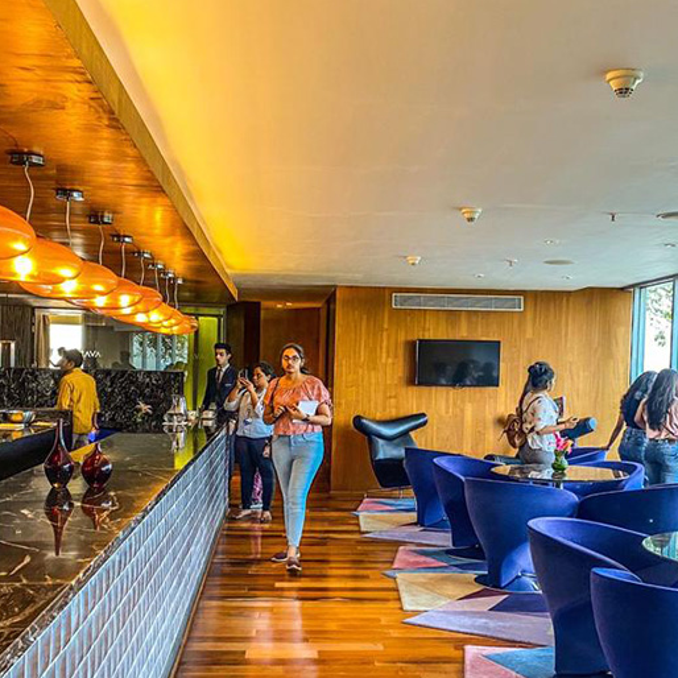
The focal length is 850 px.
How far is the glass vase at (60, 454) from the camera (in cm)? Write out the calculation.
Edge pixels: (63, 421), (45, 476)
Real size ~ 23.3 cm
Size in pixels = sqrt((63 - 45)**2 + (476 - 421)**2) = 58 px
Distance from the camera = focal length * real size / size in pixels = 850 * 23.3 / 58 = 341.5 cm
